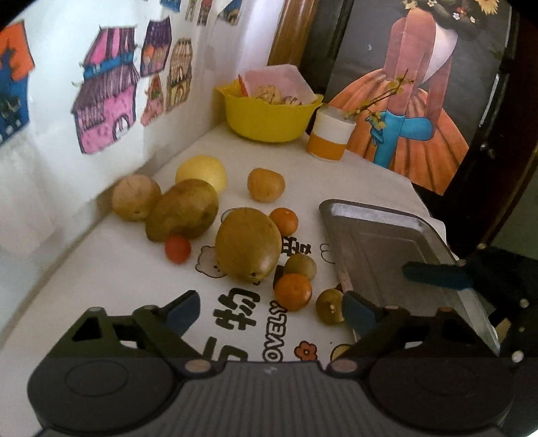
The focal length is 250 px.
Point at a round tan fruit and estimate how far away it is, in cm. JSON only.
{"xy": [266, 185], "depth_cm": 29.2}
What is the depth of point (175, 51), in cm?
22.4
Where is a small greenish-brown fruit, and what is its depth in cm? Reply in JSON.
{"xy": [300, 266], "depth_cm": 21.3}
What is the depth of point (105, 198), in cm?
21.4
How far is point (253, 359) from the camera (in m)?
0.158
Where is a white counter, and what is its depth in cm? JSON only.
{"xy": [117, 269], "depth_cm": 18.2}
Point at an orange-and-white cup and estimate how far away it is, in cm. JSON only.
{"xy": [331, 135], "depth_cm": 44.9}
